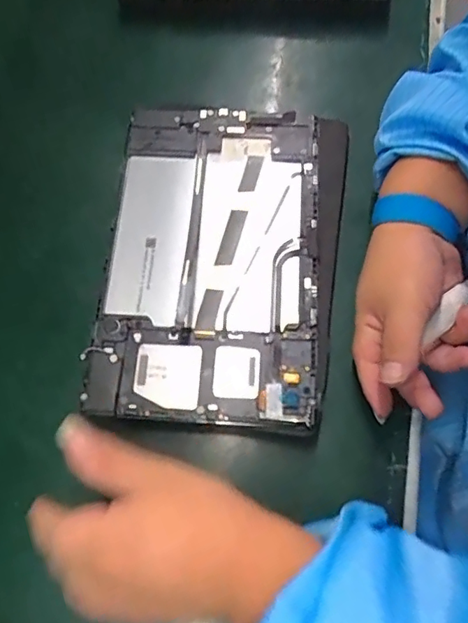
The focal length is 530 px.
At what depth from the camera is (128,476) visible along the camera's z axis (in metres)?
0.27

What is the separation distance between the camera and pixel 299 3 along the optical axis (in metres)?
0.46

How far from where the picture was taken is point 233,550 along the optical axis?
25.2 centimetres

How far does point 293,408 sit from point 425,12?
387 mm

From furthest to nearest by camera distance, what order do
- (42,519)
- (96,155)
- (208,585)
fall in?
(96,155)
(42,519)
(208,585)

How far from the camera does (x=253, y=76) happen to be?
486 mm

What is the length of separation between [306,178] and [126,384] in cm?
19.6

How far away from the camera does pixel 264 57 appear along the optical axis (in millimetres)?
478

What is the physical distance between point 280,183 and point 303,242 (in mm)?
52

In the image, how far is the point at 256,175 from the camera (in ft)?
1.29

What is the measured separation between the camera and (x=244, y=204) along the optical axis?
1.262 feet

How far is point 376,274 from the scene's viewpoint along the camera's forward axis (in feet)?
1.10

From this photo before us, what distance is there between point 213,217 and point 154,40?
0.672 feet

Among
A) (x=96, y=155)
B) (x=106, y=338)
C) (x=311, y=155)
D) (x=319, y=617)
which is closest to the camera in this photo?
(x=319, y=617)

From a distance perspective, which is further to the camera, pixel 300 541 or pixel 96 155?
pixel 96 155

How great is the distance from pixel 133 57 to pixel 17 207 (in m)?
0.17

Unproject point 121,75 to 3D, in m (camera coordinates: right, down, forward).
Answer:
(-0.102, -0.214, 0.474)

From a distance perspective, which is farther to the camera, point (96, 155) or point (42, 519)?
point (96, 155)

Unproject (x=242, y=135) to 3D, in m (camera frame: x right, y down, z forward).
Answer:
(0.006, -0.136, 0.406)

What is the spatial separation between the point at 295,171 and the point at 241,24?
6.49 inches

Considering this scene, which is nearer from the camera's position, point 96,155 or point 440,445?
point 440,445

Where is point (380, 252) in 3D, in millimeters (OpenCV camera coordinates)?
(93, -38, 339)

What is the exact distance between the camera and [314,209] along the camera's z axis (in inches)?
15.09
